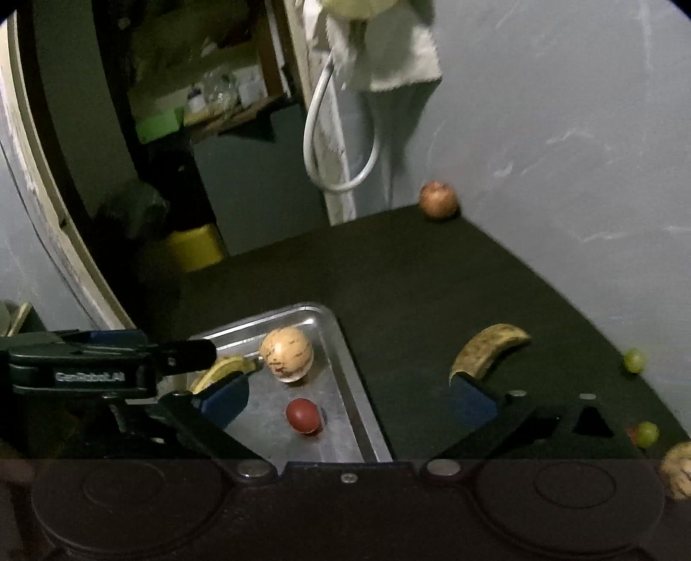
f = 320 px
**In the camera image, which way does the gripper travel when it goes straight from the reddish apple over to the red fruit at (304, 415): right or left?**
left

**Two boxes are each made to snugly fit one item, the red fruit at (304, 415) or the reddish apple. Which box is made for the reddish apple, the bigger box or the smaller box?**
the bigger box

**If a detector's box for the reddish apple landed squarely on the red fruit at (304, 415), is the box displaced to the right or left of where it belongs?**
left

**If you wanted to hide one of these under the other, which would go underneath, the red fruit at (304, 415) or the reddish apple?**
the red fruit

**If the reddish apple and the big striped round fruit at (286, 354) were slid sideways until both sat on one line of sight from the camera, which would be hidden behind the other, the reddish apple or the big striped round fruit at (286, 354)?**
the reddish apple

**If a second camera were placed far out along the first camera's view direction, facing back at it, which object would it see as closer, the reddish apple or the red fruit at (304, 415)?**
the reddish apple

